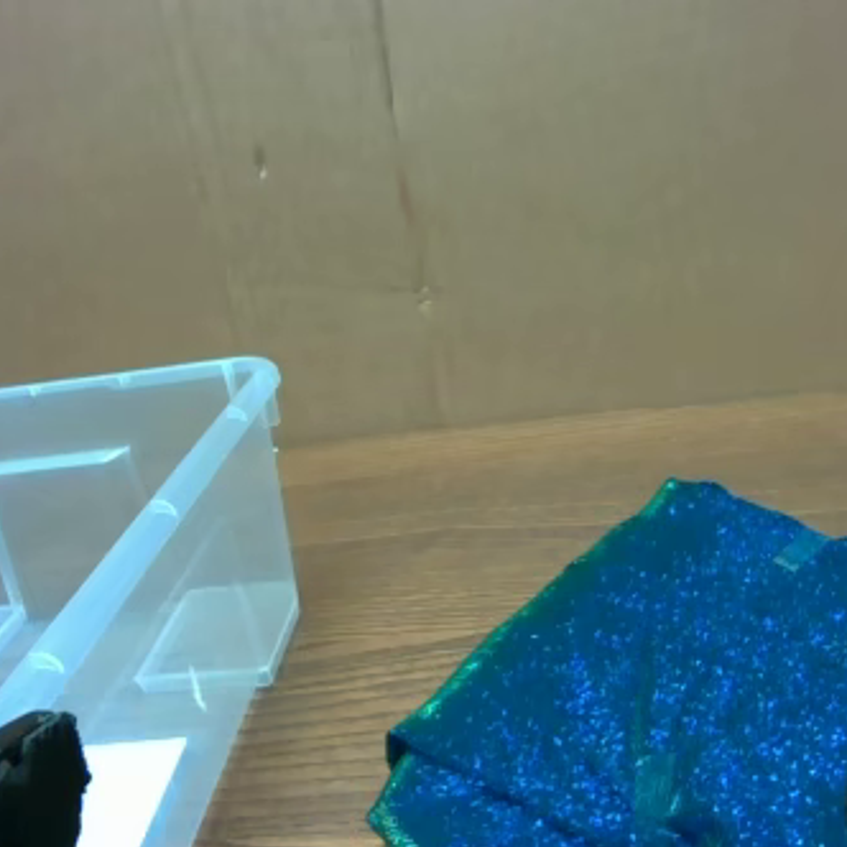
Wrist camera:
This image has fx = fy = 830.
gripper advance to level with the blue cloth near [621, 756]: 14 cm.
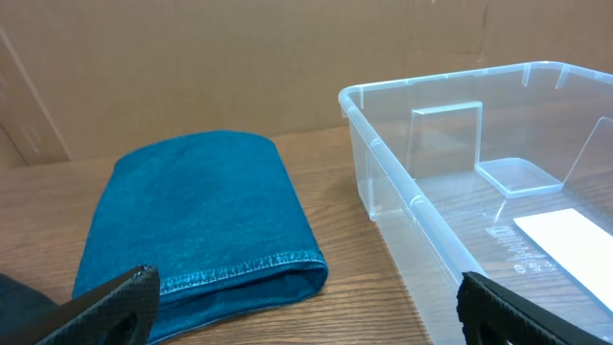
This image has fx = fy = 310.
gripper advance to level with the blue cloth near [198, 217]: 18 cm.
